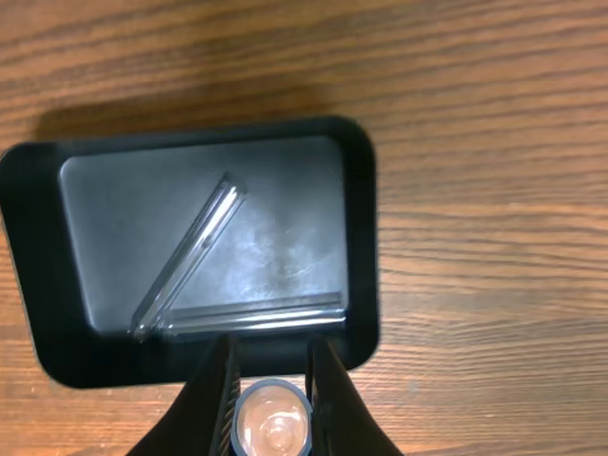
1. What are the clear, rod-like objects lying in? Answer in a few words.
In the black tray
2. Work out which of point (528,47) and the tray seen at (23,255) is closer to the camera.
The tray seen at (23,255)
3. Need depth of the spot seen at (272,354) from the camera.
8.8 cm
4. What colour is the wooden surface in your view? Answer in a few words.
Brown with darker streaks
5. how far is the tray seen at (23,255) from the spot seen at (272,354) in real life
18.0 cm
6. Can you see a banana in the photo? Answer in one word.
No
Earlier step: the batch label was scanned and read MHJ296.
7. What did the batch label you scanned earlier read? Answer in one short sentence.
The batch label read MHJ296.
